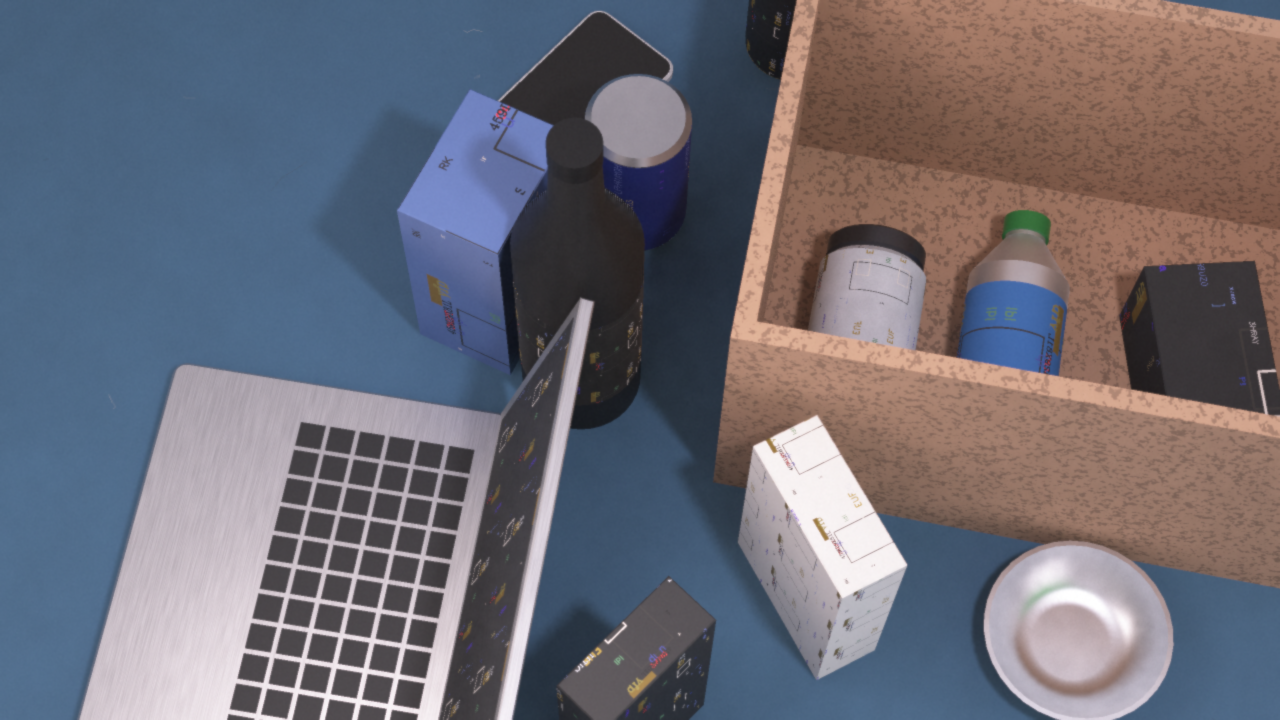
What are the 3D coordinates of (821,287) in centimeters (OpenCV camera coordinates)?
(11.4, -4.5, 138.7)

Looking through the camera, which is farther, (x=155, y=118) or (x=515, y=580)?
(x=155, y=118)

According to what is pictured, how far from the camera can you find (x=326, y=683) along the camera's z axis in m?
1.321

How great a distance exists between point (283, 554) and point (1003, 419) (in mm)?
448

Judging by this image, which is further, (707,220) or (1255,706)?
(707,220)

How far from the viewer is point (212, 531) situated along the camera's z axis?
1360 millimetres

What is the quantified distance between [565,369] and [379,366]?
0.813ft

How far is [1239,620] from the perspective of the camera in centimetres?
135.7

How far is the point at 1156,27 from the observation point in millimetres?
1282

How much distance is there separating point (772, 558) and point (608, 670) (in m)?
0.177

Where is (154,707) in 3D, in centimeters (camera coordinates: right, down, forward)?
(-28.9, 20.7, 131.5)

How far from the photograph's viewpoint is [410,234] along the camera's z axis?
50.86 inches

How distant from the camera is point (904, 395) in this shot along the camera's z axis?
1.213 meters

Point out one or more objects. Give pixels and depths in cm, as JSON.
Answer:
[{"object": "bottle", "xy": [577, 263], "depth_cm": 121.2}]

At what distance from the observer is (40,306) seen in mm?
1433

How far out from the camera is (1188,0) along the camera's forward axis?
1.538 m

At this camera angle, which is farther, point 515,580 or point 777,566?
point 777,566

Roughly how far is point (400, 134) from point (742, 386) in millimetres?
367
